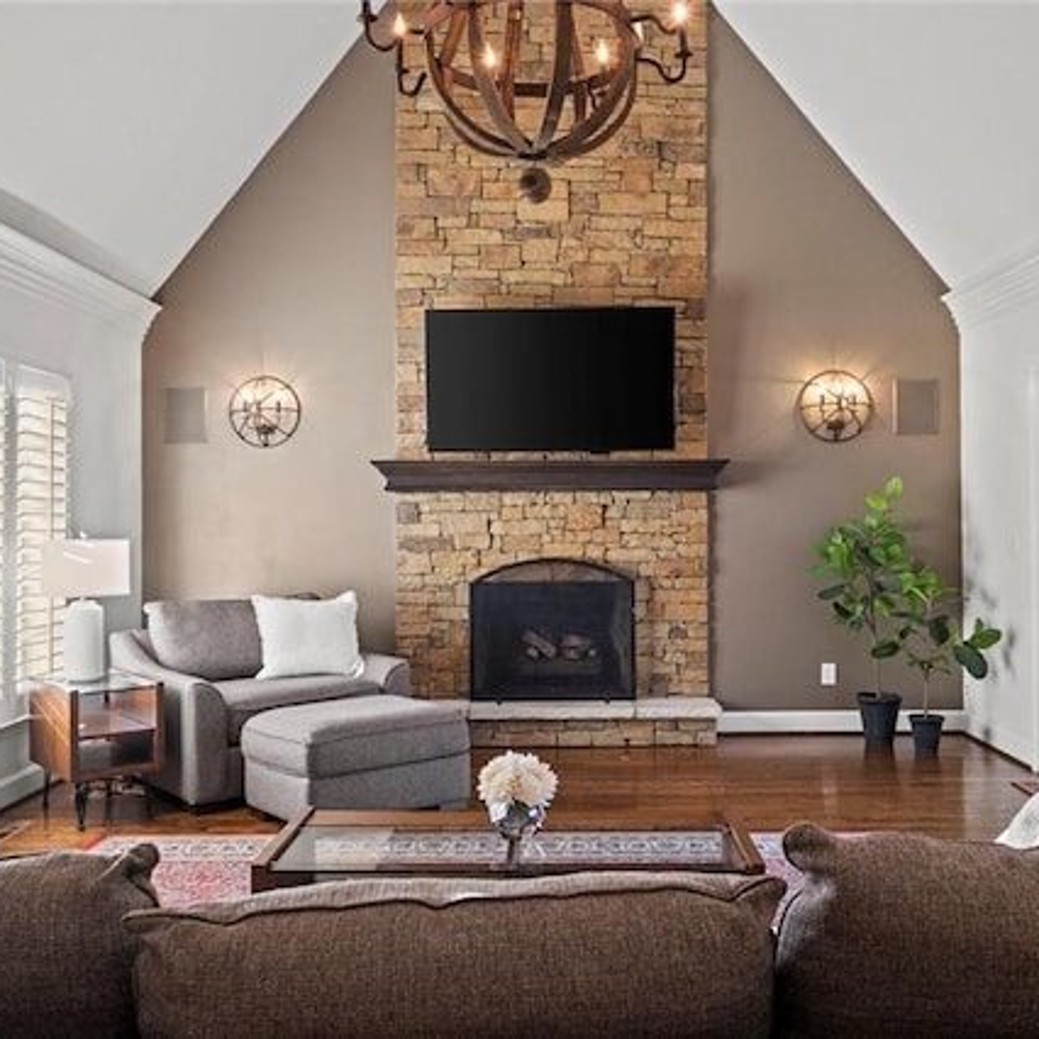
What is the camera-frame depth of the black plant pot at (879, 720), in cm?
610.9
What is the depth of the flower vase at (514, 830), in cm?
307.8
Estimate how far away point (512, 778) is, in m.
3.054
